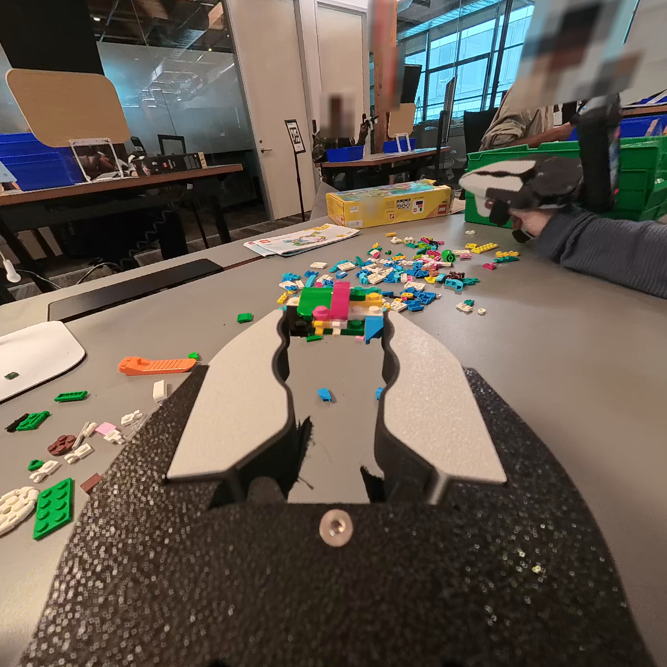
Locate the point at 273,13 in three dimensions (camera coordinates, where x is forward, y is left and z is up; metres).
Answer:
(3.300, 0.703, 3.771)

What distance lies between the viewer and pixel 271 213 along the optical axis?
4104mm

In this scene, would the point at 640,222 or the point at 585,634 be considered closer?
the point at 585,634

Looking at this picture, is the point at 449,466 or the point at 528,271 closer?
the point at 449,466

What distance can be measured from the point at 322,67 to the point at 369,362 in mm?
5181

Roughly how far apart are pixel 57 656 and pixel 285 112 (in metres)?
4.887

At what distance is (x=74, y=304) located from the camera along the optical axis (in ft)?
1.426

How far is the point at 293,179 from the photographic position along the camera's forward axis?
422.9 cm

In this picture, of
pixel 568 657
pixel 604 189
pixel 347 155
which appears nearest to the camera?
pixel 568 657

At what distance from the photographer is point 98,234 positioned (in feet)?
4.698

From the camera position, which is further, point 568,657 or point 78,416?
point 78,416

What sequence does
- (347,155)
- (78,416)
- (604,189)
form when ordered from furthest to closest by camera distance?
(347,155) > (604,189) > (78,416)

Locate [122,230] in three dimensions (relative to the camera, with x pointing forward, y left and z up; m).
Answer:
(1.422, 1.073, 0.525)

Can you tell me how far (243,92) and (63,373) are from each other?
4338 mm

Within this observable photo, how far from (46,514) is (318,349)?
21.2cm

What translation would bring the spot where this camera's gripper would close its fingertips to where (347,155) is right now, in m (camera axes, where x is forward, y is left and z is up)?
(2.314, -0.120, 1.554)

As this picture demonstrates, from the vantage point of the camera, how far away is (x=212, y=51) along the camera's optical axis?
3.082 metres

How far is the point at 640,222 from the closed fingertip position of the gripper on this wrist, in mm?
395

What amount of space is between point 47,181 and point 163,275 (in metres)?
1.333

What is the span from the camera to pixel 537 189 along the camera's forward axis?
14.12 inches

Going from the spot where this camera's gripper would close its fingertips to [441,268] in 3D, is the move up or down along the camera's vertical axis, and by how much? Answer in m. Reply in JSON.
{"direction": "up", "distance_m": 0.089}

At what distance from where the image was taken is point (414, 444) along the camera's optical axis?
0.223ft

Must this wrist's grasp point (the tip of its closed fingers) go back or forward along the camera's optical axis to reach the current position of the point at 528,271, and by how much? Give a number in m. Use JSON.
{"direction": "forward", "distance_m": 0.242}

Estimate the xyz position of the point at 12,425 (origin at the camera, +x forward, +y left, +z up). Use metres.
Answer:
(0.226, 0.259, -0.074)

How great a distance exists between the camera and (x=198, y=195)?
5.105 feet

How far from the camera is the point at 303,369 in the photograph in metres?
0.258

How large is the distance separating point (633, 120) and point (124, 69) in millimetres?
4018
